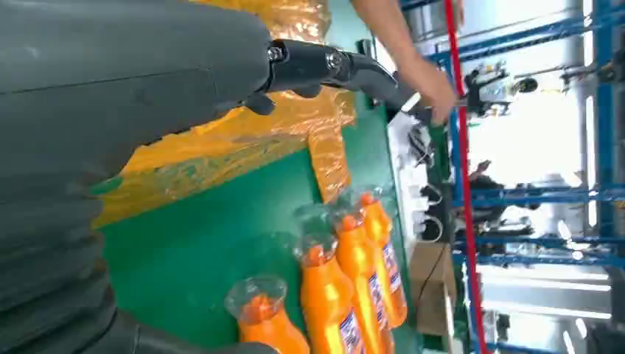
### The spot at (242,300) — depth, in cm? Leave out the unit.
31.6

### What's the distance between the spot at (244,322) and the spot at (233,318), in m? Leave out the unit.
0.029

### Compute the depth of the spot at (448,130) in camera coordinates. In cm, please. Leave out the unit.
234.6

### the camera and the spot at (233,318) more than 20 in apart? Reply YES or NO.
NO.

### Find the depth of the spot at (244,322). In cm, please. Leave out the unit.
30.9

